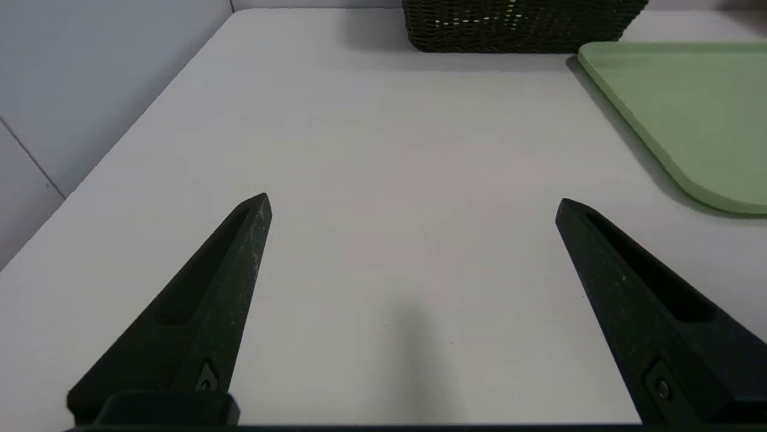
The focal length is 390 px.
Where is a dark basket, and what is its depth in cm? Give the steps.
Pixel: (521, 26)
Opposite edges: (405, 26), (627, 26)
Size in the image = 627 - 405 = 222 px
Actual size ≈ 23.9 cm
Distance = focal length × actual size / size in the image = 390 × 23.9 / 222 = 42.0 cm
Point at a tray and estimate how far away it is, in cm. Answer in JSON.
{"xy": [701, 108], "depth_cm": 34.4}
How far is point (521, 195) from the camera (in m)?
0.265
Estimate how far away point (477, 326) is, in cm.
19.5
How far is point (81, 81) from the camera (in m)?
0.292
